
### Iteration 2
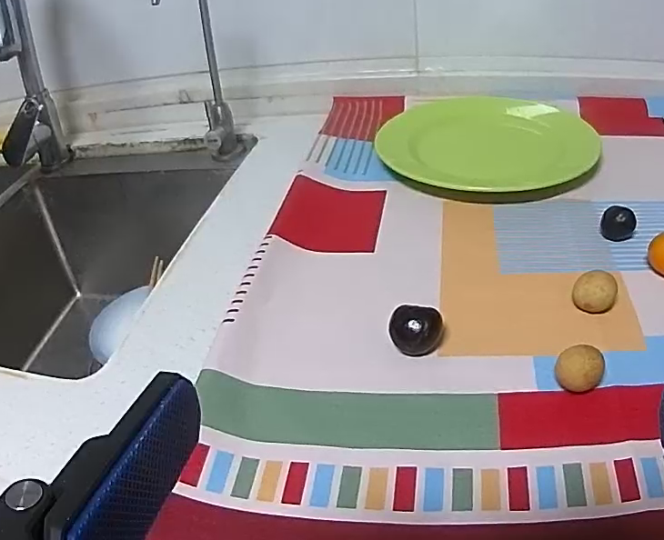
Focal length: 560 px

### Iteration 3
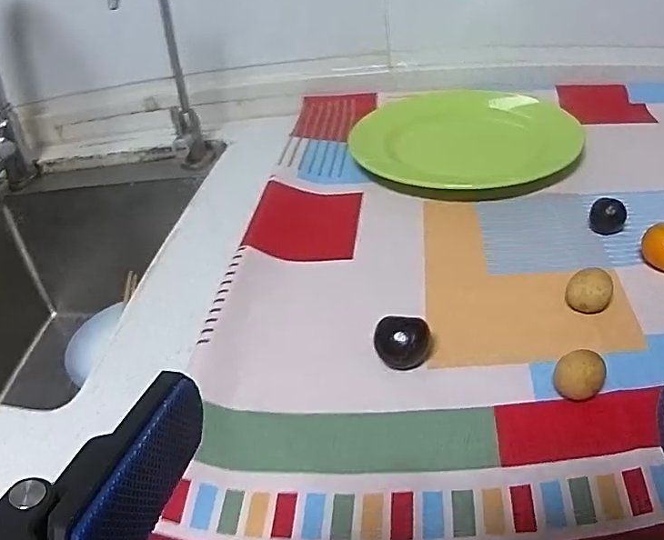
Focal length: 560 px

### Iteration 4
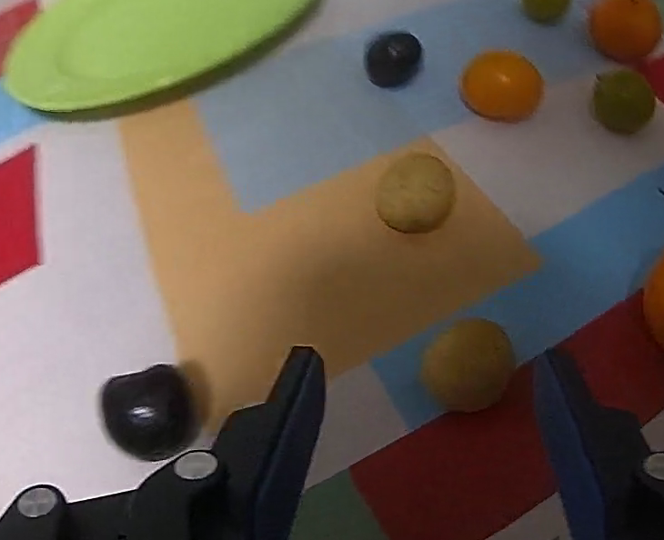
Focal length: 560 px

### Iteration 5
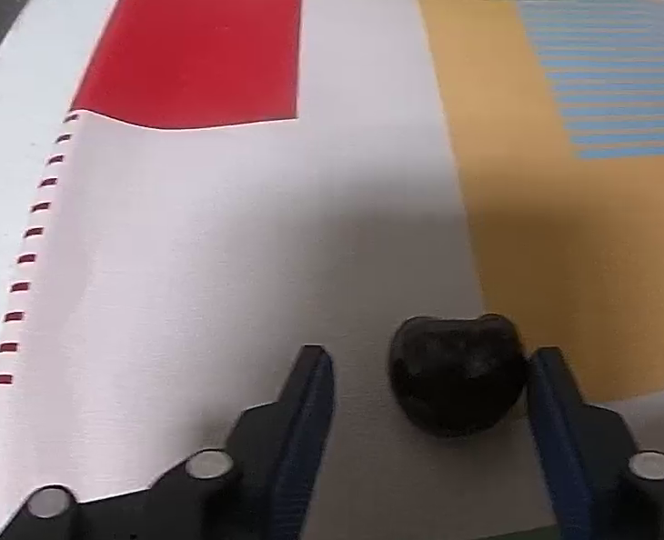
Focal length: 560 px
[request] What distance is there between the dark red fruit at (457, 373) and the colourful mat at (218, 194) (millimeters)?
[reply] 94 mm or so.
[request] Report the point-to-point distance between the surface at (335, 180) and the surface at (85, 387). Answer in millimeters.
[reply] That's roughly 94 mm.
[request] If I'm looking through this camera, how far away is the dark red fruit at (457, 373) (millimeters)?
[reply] Its depth is about 110 mm.
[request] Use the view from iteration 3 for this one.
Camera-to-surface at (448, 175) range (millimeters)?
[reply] Looks like 456 mm.
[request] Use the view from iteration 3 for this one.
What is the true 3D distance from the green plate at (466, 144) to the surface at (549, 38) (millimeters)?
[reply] Around 192 mm, point to point.
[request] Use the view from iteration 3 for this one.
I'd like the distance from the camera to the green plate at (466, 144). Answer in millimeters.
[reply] It's roughly 502 mm from the lens.
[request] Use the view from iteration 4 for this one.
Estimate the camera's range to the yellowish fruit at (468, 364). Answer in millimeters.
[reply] I'd say 147 mm.
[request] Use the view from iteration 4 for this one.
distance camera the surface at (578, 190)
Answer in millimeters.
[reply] I'd say 201 mm.
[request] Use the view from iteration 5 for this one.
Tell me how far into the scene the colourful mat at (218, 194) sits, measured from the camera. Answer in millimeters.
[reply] Estimated at 168 mm.
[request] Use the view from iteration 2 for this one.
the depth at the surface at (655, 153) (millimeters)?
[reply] 485 mm, roughly.
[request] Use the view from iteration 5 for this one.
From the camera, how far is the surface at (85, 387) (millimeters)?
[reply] Approximately 136 mm.
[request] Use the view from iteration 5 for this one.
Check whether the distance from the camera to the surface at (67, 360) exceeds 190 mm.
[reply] No.
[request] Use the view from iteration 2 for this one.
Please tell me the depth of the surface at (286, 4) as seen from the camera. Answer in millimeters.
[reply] It's roughly 606 mm from the lens.
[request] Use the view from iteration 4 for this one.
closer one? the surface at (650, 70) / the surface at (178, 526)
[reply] The surface at (178, 526) is in front.
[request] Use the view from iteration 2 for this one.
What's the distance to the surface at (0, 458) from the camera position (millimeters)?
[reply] Close to 282 mm.
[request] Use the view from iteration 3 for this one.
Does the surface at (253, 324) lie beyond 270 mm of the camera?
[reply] Yes.
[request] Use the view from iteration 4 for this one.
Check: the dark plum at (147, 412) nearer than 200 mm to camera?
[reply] Yes.
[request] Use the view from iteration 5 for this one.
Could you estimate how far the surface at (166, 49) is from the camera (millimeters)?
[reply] I'd say 201 mm.
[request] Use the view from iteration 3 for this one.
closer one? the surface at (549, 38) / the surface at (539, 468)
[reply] The surface at (539, 468) sits closer.
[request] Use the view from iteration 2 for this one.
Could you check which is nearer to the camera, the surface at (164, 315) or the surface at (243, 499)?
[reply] Going with the surface at (243, 499).
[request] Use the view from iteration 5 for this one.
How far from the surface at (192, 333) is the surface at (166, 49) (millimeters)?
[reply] Estimated: 119 mm.
